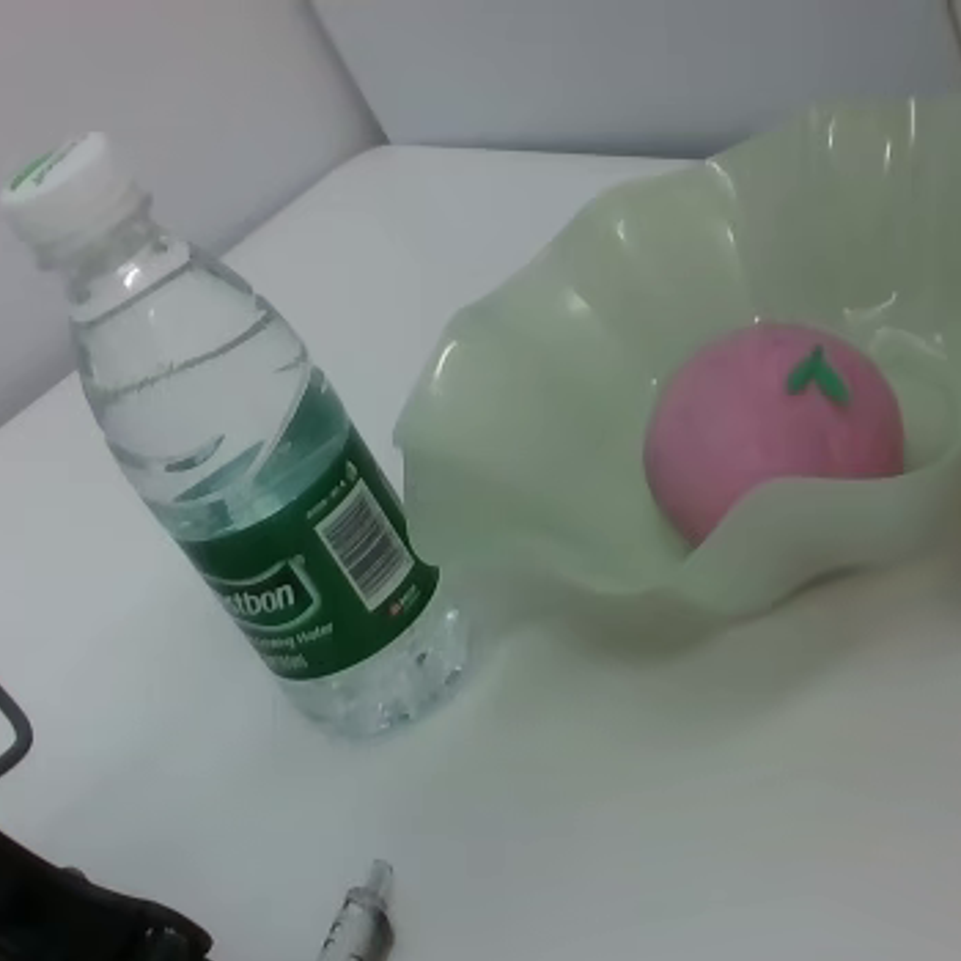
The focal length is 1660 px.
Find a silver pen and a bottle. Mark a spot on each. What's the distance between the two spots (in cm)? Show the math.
Silver pen: pixel (358, 945), depth ≈ 40.7 cm
Bottle: pixel (229, 432), depth ≈ 42.3 cm
Offset across the image ≈ 13.2 cm
Depth offset = 42.3 - 40.7 = 1.6 cm
Straight-line distance = √(offset across the image² + depth offset²) = √(13.2² + 1.6²) = 13.3 cm
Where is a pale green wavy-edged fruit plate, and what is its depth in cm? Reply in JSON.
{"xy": [863, 221], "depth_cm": 51.4}
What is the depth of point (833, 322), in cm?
52.0
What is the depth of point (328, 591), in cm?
44.7
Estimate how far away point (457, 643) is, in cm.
48.1
